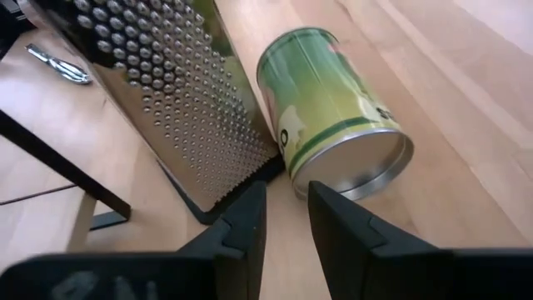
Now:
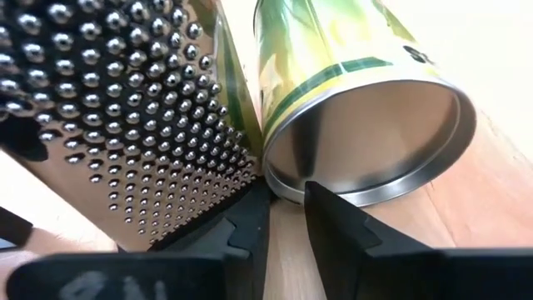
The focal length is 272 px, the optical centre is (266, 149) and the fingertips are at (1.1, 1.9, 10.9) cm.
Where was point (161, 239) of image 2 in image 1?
[220, 201]
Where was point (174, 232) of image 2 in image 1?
[226, 196]
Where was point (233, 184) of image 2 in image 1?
[257, 163]
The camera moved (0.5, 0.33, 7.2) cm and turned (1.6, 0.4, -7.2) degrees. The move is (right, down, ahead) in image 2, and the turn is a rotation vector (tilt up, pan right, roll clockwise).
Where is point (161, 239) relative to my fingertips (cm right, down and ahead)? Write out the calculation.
Match in image 1: (220, 201)
Lens distortion: small
Without the rotation = (220, 201) rotated by (-1.6, -0.4, 7.2) degrees = (211, 203)
Parallax in x = 211 − 161 = 50 px
Pixels from centre = 211 − 266 = -55 px
Depth = (focal length × move right − pixels from centre × move ahead) ÷ parallax = (272 × 0.5 − (-55) × 7.2) ÷ 50 = (136 − (-396)) ÷ 50 = 532 ÷ 50 = 10.6 cm
Right of the camera = (x − centre x) × depth ÷ focal length = (161 − 266) × 10.6 ÷ 272 = -4.1 cm
Down from the camera = (y − centre y) × depth ÷ focal length = (239 − 149) × 10.6 ÷ 272 = 3.5 cm
Offset = (right, down, depth) − fingertips = (-4.1, 3.5, 10.6) − (1.1, 1.9, 10.9) = (-5.2, 1.6, -0.3) cm
Would closing now pinch that exact spot? no
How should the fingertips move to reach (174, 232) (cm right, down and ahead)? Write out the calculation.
Match in image 1: (226, 196)
Lens distortion: small
Without the rotation = (226, 196) rotated by (-1.6, -0.4, 7.2) degrees = (218, 198)
Parallax in x = 218 − 174 = 44 px
Pixels from centre = 218 − 266 = -48 px
Depth = (focal length × move right − pixels from centre × move ahead) ÷ parallax = (272 × 0.5 − (-48) × 7.2) ÷ 44 = (136 − (-345.6)) ÷ 44 = 481.6 ÷ 44 = 10.9 cm
Right of the camera = (x − centre x) × depth ÷ focal length = (174 − 266) × 10.9 ÷ 272 = -3.7 cm
Down from the camera = (y − centre y) × depth ÷ focal length = (232 − 149) × 10.9 ÷ 272 = 3.3 cm
Offset = (right, down, depth) − fingertips = (-3.7, 3.3, 10.9) − (1.1, 1.9, 10.9) = (-4.8, 1.4, 0.0) cm
Would closing now pinch that exact spot? maybe
